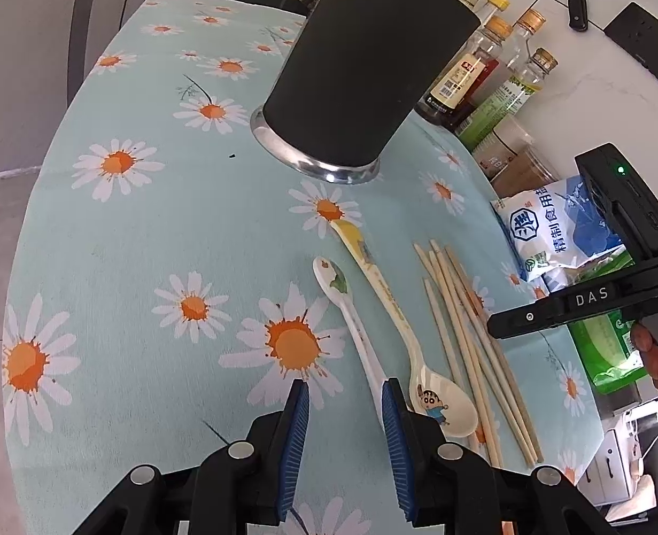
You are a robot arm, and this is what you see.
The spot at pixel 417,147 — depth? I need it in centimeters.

35.7cm

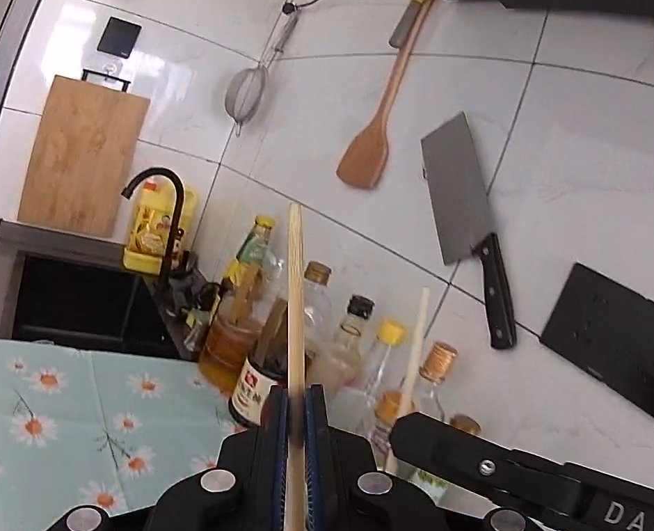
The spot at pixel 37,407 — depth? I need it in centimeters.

42.6cm

